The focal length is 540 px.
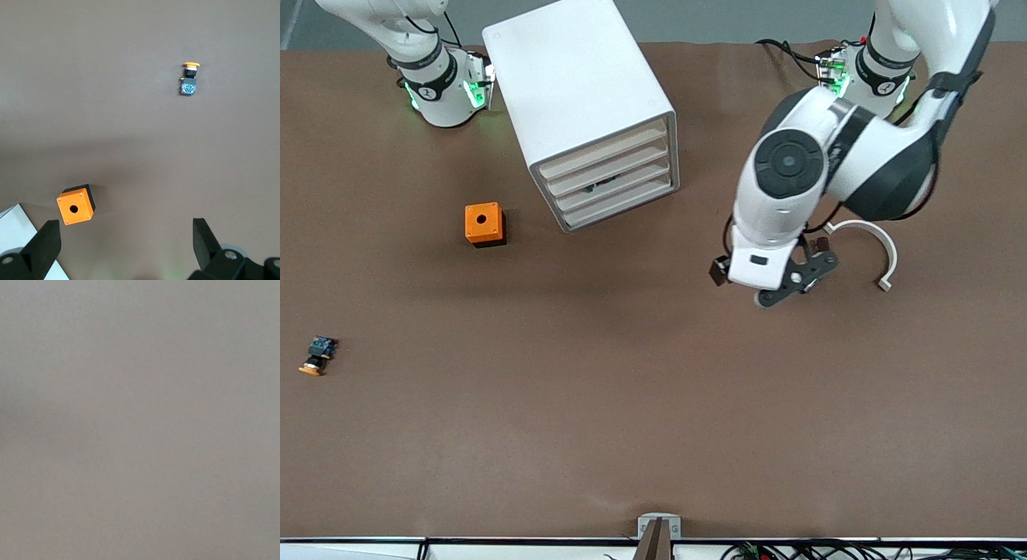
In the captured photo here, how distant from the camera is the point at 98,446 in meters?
0.415

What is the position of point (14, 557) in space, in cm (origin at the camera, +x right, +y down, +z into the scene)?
(-10.3, 11.3, 43.2)

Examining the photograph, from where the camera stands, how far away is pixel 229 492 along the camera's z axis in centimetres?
40.9

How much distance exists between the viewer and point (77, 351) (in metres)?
0.409

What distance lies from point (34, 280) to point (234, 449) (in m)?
0.194

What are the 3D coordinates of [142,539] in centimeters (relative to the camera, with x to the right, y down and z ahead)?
(0.2, 9.5, 42.0)

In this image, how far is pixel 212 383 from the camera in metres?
0.402

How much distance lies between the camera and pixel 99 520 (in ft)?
1.383

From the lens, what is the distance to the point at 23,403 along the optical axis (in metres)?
0.417

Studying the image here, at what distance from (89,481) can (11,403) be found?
0.085m

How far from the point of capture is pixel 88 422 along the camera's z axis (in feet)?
1.358

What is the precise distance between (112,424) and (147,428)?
2.7 centimetres

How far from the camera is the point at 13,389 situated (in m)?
0.417

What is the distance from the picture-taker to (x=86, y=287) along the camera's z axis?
40.4cm

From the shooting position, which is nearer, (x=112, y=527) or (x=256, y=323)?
(x=256, y=323)

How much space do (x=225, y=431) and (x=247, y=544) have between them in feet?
0.295

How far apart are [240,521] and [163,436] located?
0.088 m

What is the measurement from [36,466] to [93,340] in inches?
4.20

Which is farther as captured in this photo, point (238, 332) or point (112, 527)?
point (112, 527)

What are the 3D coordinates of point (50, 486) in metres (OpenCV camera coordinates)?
(-0.070, 0.053, 0.423)
